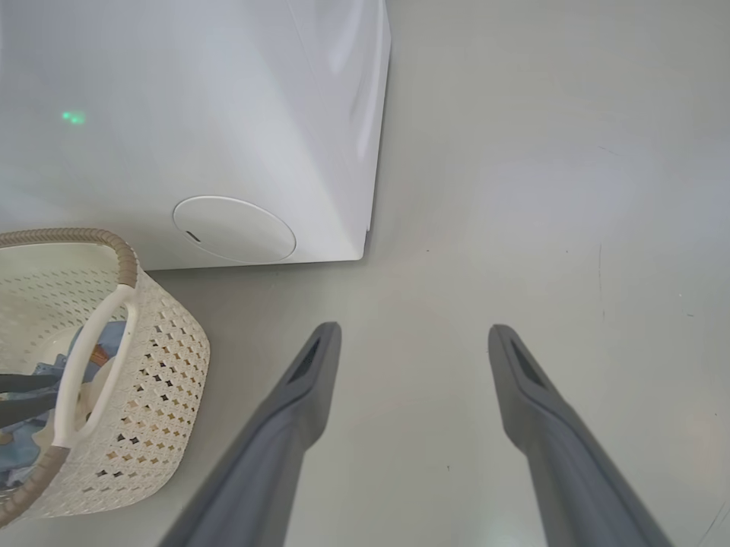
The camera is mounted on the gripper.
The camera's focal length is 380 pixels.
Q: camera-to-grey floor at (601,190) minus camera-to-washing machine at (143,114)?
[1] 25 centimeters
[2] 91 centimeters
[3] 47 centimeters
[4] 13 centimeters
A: [4] 13 centimeters
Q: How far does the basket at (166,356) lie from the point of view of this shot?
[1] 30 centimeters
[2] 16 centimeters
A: [1] 30 centimeters
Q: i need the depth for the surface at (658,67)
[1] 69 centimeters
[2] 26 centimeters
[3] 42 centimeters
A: [3] 42 centimeters
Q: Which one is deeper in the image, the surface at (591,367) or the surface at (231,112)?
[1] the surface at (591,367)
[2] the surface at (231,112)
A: [1] the surface at (591,367)
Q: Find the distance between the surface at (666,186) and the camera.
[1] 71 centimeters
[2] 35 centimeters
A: [2] 35 centimeters
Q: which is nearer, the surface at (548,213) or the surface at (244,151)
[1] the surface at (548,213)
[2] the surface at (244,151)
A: [2] the surface at (244,151)
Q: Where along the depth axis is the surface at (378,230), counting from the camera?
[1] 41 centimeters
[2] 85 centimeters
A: [1] 41 centimeters
